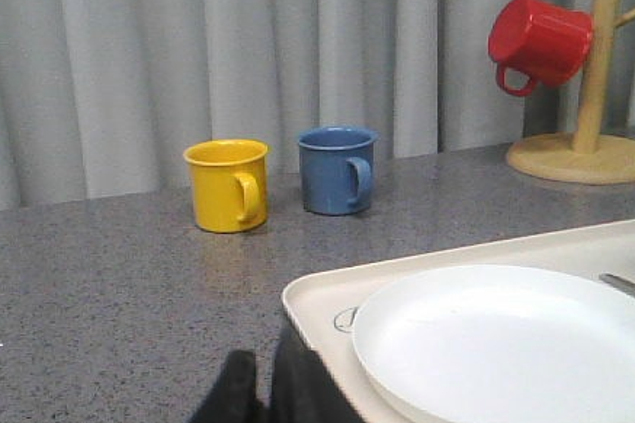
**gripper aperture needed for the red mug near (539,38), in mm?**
~94 mm.

